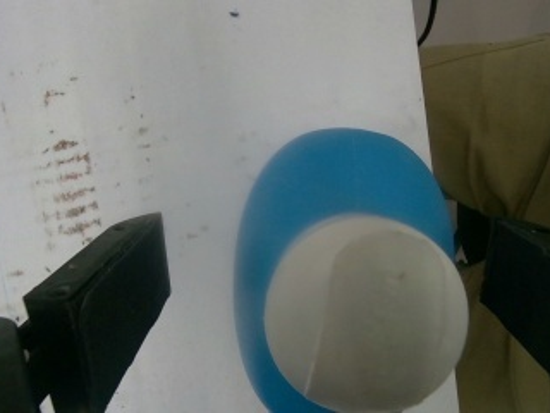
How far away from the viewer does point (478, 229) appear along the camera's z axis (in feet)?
1.495

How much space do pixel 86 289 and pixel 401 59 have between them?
0.774 ft

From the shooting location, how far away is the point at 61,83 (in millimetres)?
251

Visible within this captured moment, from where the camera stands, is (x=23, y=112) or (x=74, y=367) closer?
(x=74, y=367)

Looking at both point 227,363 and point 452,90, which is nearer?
point 227,363

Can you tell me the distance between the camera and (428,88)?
354mm

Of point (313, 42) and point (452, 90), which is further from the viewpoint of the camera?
point (452, 90)

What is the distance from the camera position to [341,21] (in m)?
0.239

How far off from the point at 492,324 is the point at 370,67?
0.966ft

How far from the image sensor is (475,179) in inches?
14.53

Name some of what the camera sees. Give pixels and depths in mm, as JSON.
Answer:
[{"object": "white cap", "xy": [365, 314], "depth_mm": 51}]

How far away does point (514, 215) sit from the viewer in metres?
0.367

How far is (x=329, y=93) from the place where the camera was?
242mm

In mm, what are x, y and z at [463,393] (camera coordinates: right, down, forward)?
(197, 195, 380)

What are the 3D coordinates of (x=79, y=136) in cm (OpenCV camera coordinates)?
(-13.0, -4.7, 25.3)

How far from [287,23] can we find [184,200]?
134 mm

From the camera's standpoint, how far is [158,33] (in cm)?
24.6

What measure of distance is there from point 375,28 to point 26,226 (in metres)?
0.269
